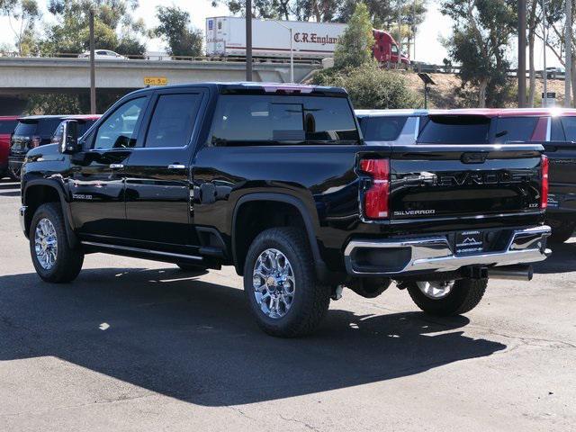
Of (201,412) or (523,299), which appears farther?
(523,299)

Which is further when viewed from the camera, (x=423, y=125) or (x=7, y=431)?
(x=423, y=125)

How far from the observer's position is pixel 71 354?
6965mm

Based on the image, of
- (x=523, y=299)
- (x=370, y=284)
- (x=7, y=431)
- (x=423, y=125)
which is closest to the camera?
(x=7, y=431)

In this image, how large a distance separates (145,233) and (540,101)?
239ft

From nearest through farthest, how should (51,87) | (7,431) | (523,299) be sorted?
(7,431) → (523,299) → (51,87)

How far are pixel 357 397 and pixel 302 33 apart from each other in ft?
236

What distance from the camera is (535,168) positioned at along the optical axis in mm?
7543

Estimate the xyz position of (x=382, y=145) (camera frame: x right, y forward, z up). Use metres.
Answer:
(0.67, 6.75, 0.50)

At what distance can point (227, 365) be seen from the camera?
260 inches

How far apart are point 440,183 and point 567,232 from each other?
7330mm

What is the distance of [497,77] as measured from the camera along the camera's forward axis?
243 ft

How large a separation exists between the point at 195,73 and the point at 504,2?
24366mm

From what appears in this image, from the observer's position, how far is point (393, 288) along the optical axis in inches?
396

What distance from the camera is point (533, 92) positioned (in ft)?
218

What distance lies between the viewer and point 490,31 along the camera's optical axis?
74062mm

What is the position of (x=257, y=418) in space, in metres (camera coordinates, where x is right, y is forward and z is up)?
(-0.17, 5.42, -1.16)

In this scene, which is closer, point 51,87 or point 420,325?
point 420,325

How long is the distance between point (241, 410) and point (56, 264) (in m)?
4.85

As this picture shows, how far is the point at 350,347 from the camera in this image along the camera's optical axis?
7.19 m

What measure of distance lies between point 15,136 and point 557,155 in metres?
16.6

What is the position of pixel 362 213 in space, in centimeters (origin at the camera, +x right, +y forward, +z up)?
(52, 668, 2)

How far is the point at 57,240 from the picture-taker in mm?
9898
